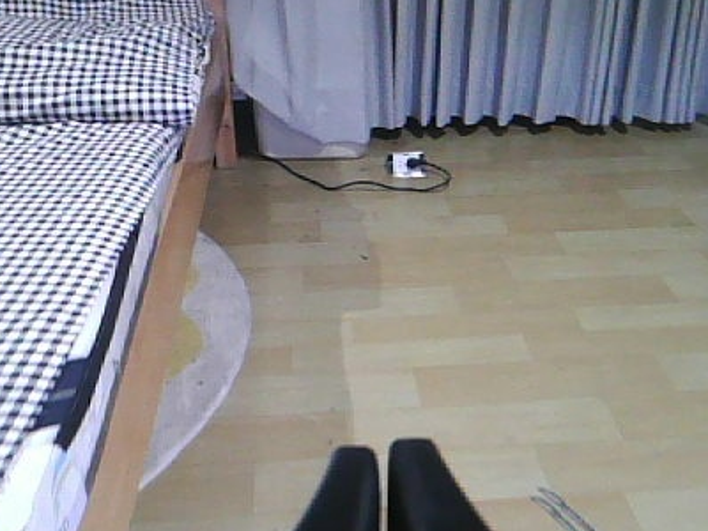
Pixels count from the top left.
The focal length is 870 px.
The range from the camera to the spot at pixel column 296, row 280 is 2.06 metres.
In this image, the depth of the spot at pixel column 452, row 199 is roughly 2.46 metres.
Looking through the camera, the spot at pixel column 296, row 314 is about 1.93 metres away.
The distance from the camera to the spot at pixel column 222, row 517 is 1.39 metres.
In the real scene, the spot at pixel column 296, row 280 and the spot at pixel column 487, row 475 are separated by 0.76 metres, point to point.
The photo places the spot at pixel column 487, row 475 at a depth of 1.47 metres.
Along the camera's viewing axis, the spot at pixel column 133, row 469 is 1.08 metres out.
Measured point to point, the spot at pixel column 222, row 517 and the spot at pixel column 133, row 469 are 0.35 metres apart.
